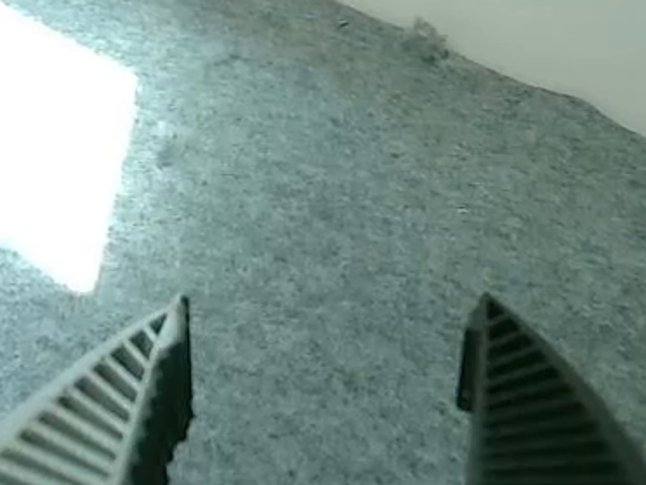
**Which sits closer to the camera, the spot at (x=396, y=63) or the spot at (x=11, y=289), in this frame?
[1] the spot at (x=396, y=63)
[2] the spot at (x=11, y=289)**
2

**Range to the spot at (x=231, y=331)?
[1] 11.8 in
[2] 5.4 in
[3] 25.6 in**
1

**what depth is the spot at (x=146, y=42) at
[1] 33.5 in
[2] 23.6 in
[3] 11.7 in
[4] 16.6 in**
4

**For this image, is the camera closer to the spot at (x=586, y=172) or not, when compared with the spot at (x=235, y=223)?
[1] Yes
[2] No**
2

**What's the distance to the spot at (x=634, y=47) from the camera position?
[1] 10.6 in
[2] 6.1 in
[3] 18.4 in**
3

